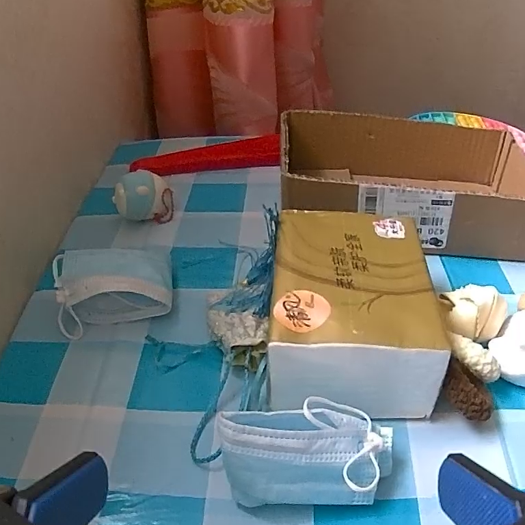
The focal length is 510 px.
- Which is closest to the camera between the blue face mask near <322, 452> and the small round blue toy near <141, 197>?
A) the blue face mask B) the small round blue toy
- A
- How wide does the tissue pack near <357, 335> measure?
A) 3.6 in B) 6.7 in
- A
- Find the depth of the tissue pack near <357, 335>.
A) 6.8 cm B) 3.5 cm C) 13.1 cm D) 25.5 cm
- D
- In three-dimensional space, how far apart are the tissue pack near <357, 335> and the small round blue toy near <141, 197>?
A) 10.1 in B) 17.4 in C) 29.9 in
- A
